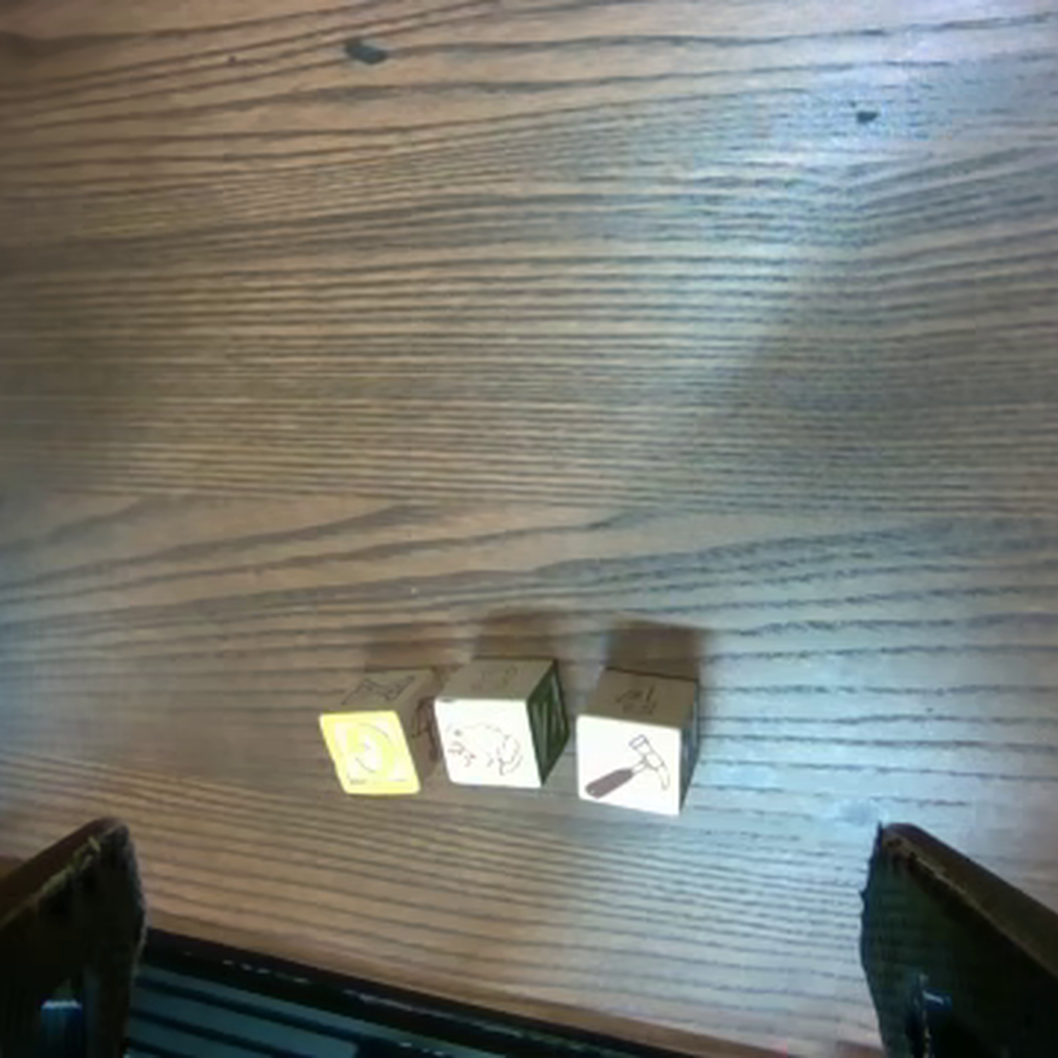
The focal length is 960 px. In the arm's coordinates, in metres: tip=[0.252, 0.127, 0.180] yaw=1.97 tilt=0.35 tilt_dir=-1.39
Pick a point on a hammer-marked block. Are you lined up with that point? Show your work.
Hammer-marked block: pixel (639, 715)
Spot straight below the gripper: (732, 428)
Error right in the picture ≈ -0.018 m
Error up in the picture ≈ -0.080 m
Picture right, in the arm's axes = (cos(yaw), sin(yaw)) = (cos(1.97), sin(1.97)) = (-0.389, 0.921)
Picture up, in the arm's axes = (-sin(yaw), cos(yaw)) = (-0.921, -0.389)
Move = error right · picture right + error up · picture up = -0.018 · (-0.389, 0.921) + (-0.080) · (-0.921, -0.389) = (0.081, 0.015) m
Target = tip + move = (0.252, 0.127) + (0.081, 0.015) = (0.333, 0.142) m
Length of the move = √(0.081² + 0.015²) = 0.082 m
Lined up (within 0.02 m)? 0.082 ≥ 0.02, so no
